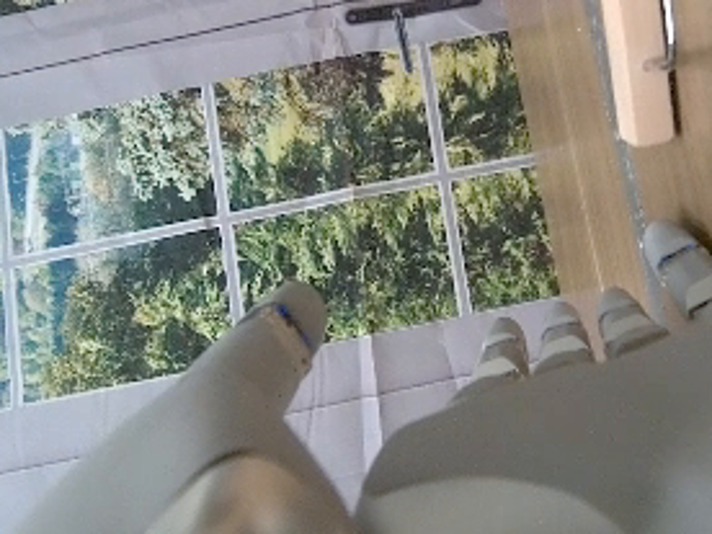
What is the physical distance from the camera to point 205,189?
545mm

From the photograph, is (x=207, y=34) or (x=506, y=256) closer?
(x=506, y=256)

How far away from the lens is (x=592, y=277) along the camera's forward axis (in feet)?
1.127

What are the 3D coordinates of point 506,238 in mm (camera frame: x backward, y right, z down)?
(-501, 138, -24)

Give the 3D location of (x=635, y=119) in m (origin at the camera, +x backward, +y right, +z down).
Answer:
(-0.171, 0.091, -0.044)

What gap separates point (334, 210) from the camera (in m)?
0.525

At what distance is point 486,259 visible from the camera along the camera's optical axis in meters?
0.504

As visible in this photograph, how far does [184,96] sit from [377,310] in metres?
0.254

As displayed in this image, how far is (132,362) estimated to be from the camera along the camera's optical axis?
0.549 metres

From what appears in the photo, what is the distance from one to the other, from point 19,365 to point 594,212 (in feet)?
1.666

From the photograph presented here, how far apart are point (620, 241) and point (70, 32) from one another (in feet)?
1.765

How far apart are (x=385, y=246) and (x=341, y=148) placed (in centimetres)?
9.1

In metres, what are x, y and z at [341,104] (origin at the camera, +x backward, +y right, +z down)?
(-0.525, -0.010, -0.137)

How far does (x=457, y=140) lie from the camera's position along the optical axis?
509mm

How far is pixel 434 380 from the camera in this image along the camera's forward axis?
509mm

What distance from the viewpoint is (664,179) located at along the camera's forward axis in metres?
0.191

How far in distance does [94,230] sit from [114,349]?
0.328 feet

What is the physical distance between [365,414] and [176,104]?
310 mm

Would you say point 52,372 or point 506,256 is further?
point 52,372

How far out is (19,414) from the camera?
56.4 cm
